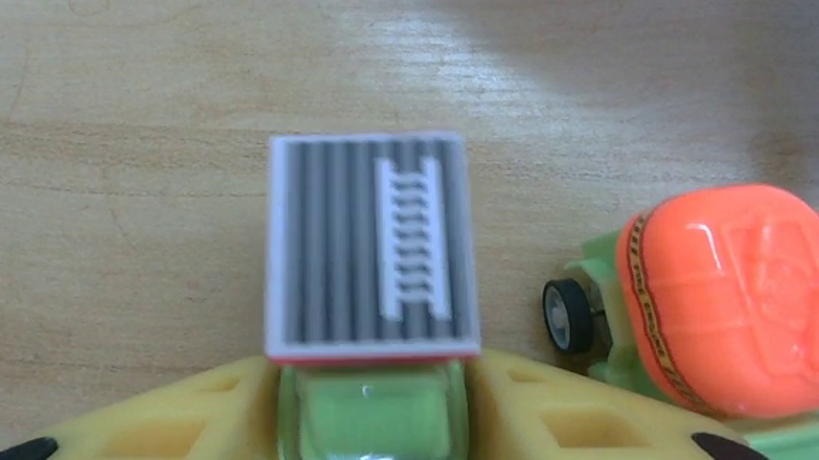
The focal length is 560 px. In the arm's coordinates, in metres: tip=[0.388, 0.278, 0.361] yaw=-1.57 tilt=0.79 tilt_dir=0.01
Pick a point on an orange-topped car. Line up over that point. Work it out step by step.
Orange-topped car: at (720, 303)
Going straight down, the gripper lands at: (373, 378)
Error right in the picture ~ 0.044 m
Error up in the picture ~ 0.008 m
Picture right, in the arm's axes = (cos(yaw), sin(yaw)) = (cos(-1.57), sin(-1.57)) = (0.001, -1.000)
Picture up, in the arm's axes = (-sin(yaw), cos(yaw)) = (1.000, 0.001)
Move = error right * picture right + error up * picture up = 0.044 * (0.001, -1.000) + 0.008 * (1.000, 0.001) = (0.008, -0.044) m
Goal = tip + move = (0.388, 0.278) + (0.008, -0.044) = (0.396, 0.234) m
Distance to move = sqrt(0.008**2 + (-0.044)**2) = 0.045 m
Lined up to begin with (within 0.02 m)? 0.045 >= 0.02, so no
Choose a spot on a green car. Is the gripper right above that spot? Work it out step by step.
Green car: at (369, 422)
Going straight down, the gripper lands at: (373, 378)
Error right in the picture ~ 0.000 m
Error up in the picture ~ -0.005 m
Picture right, in the arm's axes = (cos(yaw), sin(yaw)) = (cos(-1.57), sin(-1.57)) = (0.001, -1.000)
Picture up, in the arm's axes = (-sin(yaw), cos(yaw)) = (1.000, 0.001)
Move = error right * picture right + error up * picture up = 0.000 * (0.001, -1.000) + (-0.005) * (1.000, 0.001) = (-0.005, 0.000) m
Goal = tip + move = (0.388, 0.278) + (-0.005, 0.000) = (0.383, 0.278) m
Distance to move = sqrt((-0.005)**2 + 0.000**2) = 0.005 m
Lined up (within 0.02 m)? 0.005 < 0.02, so yes
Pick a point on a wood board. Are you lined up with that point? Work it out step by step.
Wood board: at (125, 41)
Going straight down, the gripper lands at: (373, 378)
Error right in the picture ~ -0.052 m
Error up in the picture ~ 0.069 m
Picture right, in the arm's axes = (cos(yaw), sin(yaw)) = (cos(-1.57), sin(-1.57)) = (0.001, -1.000)
Picture up, in the arm's axes = (-sin(yaw), cos(yaw)) = (1.000, 0.001)
Move = error right * picture right + error up * picture up = -0.052 * (0.001, -1.000) + 0.069 * (1.000, 0.001) = (0.069, 0.052) m
Goal = tip + move = (0.388, 0.278) + (0.069, 0.052) = (0.457, 0.330) m
Distance to move = sqrt(0.069**2 + 0.052**2) = 0.086 m
Lined up (within 0.02 m)? 0.086 >= 0.02, so no
